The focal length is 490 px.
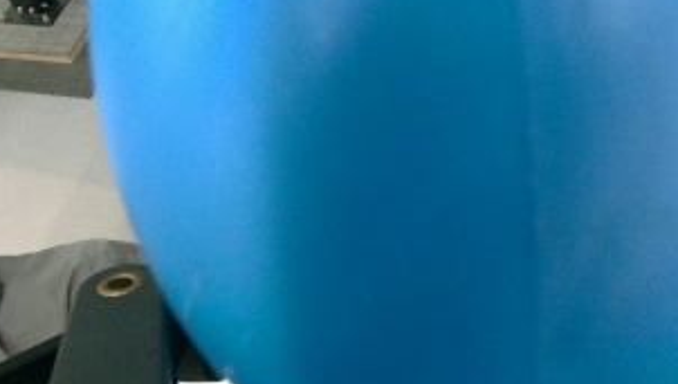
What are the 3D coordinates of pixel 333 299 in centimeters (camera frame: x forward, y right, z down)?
(5.6, -0.1, 1.2)

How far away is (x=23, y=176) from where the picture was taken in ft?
3.697

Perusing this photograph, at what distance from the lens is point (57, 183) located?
1.115 metres

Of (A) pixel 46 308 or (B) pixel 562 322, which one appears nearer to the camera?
(B) pixel 562 322

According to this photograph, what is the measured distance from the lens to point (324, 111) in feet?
0.160

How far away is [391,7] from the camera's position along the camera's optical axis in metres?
0.045

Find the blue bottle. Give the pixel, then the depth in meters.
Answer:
[452, 158], 0.049 meters

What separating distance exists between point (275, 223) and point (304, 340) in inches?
0.59

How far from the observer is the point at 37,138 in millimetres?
1182

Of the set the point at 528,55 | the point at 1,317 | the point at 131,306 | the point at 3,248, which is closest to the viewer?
the point at 528,55

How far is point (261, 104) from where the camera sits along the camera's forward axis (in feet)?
0.164

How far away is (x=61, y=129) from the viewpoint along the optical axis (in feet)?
3.914

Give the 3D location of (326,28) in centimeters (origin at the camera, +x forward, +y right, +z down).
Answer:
(4.6, -0.1, -1.6)

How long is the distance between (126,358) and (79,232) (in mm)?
1121

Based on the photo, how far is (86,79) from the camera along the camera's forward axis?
127.4 centimetres

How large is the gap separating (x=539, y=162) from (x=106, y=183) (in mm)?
1200

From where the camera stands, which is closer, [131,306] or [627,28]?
[627,28]
